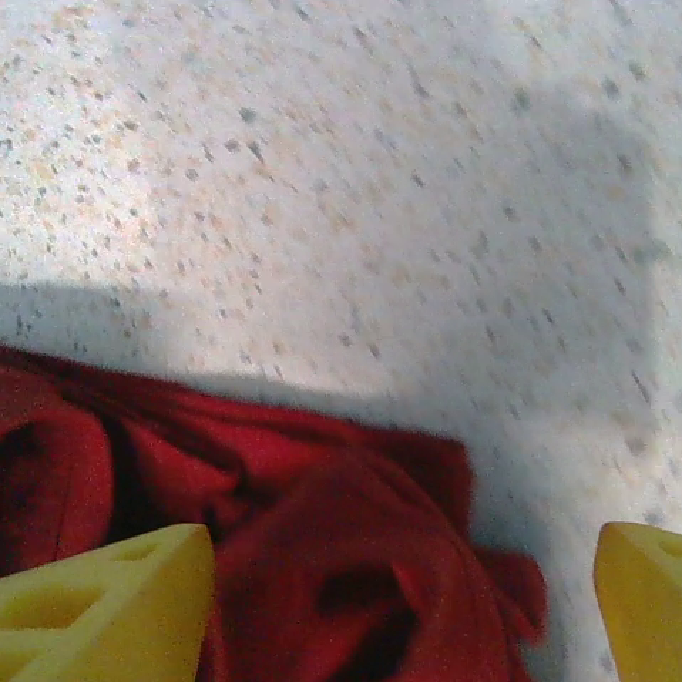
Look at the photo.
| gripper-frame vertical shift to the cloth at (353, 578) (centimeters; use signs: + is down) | 2.6 |
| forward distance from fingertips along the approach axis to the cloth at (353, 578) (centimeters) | 1.8 |
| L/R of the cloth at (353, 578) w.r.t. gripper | left |
